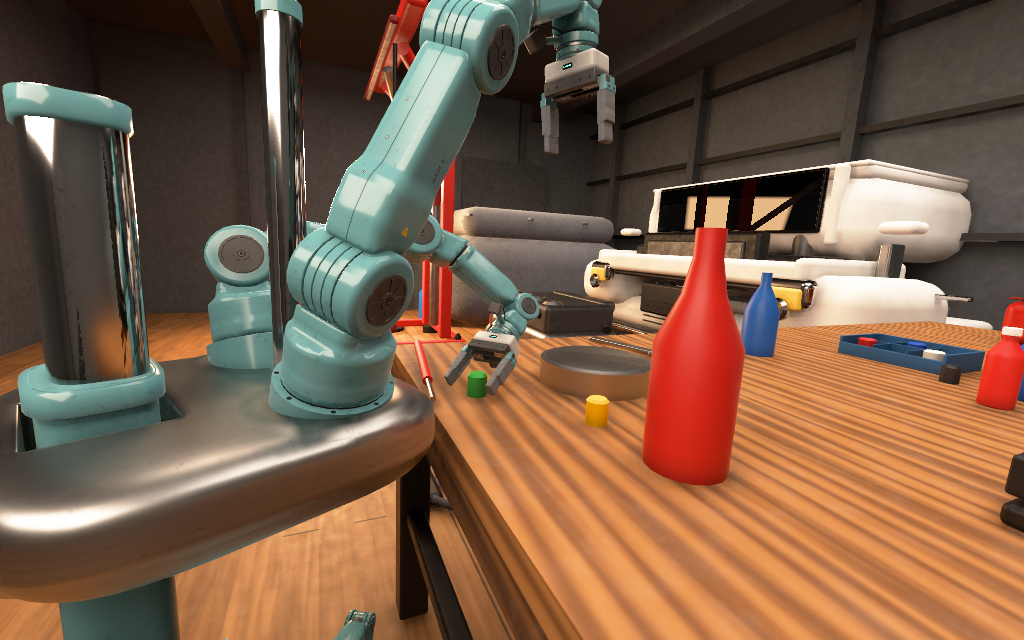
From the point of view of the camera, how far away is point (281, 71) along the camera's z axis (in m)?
0.594

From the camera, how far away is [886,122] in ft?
13.085

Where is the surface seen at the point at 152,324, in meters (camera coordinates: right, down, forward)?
(-4.409, 0.055, 5.378)

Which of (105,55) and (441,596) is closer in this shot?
(441,596)

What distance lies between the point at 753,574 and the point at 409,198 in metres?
0.523

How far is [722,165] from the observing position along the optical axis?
227.03 inches

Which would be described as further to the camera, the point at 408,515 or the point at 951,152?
the point at 951,152

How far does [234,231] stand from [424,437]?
1.607 feet

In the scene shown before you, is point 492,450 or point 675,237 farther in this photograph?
point 675,237

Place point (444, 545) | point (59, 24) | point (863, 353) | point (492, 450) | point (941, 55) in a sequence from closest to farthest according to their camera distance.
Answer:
point (492, 450) → point (863, 353) → point (444, 545) → point (941, 55) → point (59, 24)

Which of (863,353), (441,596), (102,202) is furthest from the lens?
(863,353)

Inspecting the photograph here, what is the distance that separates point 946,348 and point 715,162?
5073mm

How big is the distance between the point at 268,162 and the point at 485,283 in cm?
46.6

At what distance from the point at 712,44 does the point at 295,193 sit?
6.207 meters

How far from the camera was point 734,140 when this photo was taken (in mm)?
5592

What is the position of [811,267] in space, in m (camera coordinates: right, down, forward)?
(1.957, -0.343, 2.865)

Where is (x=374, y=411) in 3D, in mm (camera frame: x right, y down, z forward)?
(-174, 116, 556)

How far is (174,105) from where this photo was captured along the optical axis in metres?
5.808

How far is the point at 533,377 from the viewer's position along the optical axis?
3.407ft

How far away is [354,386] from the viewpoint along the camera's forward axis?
528mm

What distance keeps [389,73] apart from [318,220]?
12.931ft

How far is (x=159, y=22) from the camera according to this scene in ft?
17.628

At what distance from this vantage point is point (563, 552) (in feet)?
1.460
